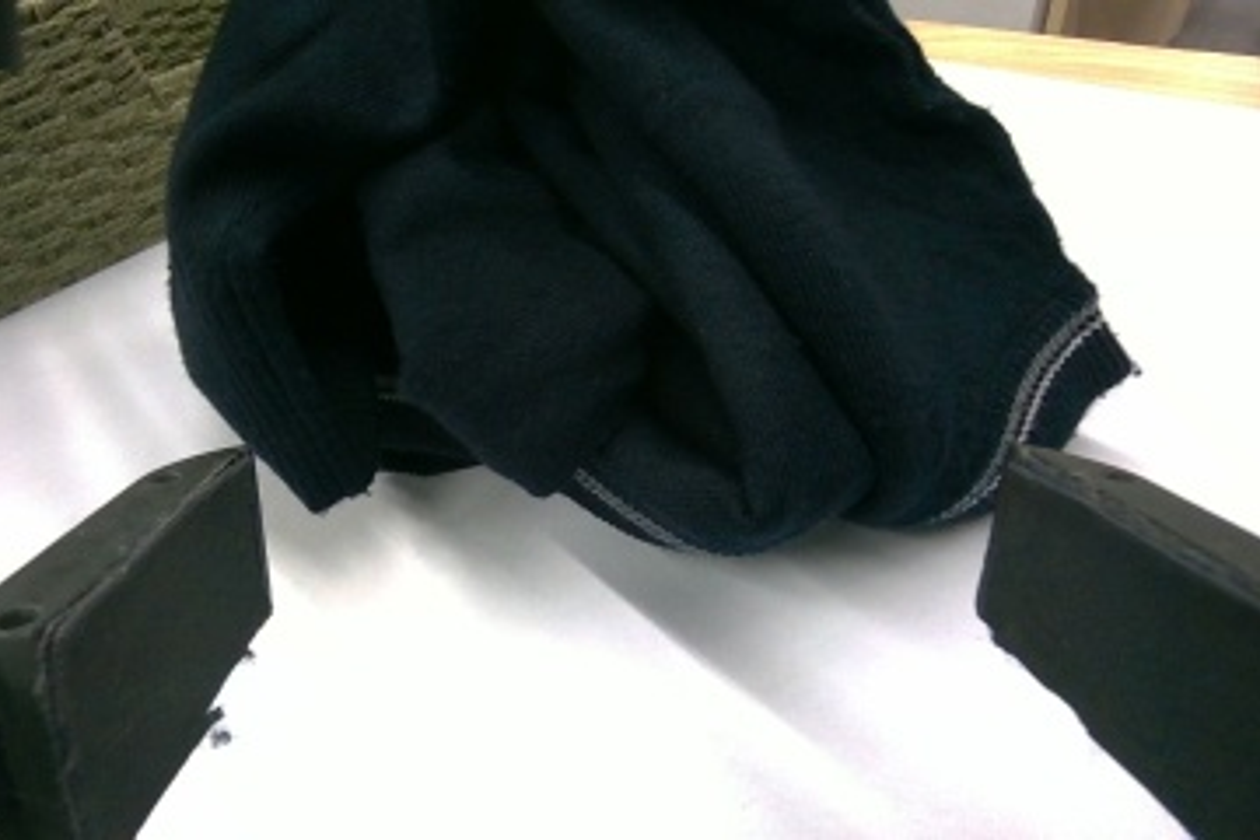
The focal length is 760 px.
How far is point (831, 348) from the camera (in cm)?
15.8
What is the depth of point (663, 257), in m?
0.170
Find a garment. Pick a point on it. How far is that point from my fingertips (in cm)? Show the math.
Where the fingertips would meet: pixel (611, 463), depth ~ 11.2 cm
Garment: pixel (635, 229), depth ~ 17.7 cm
Ahead = object depth - fingertip depth = 17.7 - 11.2 = 6.5 cm
Right of the fingertips ~ 1.1 cm
Down from the fingertips ~ -5.1 cm
Total distance = sqrt(ahead**2 + right**2 + down**2) = sqrt(6.5**2 + 1.1**2 + (-5.1)**2) = 8.3 cm
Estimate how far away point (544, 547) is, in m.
0.211
